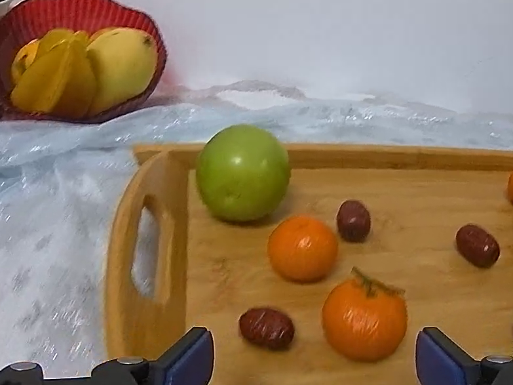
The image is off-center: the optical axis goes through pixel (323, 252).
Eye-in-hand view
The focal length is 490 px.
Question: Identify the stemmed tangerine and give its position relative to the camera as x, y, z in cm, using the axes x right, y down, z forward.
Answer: [2.1, 4.5, 21.3]

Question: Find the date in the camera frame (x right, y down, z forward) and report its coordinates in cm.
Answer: [-2.3, 4.9, 21.6]

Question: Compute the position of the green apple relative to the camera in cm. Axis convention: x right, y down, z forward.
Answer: [-4.2, -2.6, 27.9]

